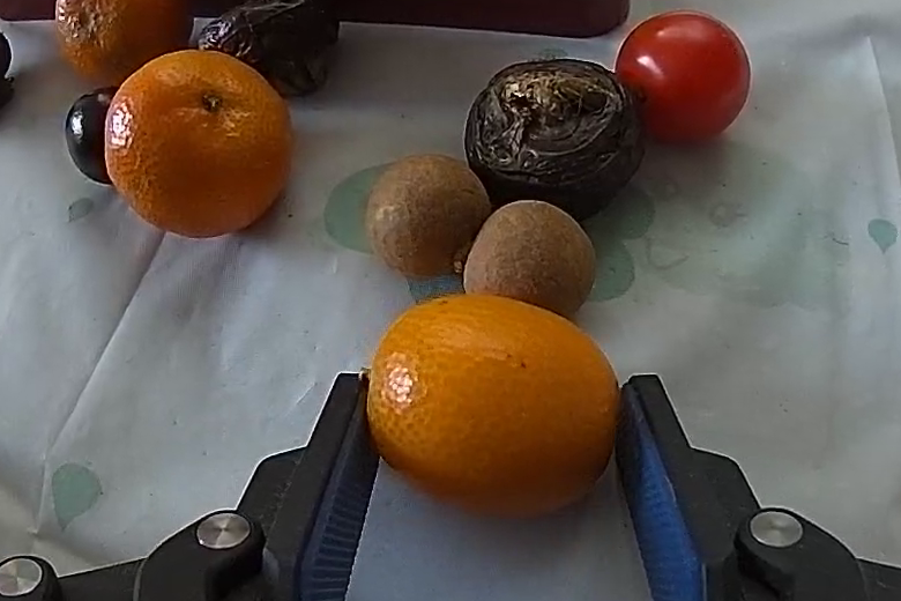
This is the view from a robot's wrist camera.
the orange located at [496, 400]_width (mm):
38
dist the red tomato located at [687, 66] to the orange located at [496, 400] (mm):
86
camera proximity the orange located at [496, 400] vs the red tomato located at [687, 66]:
orange
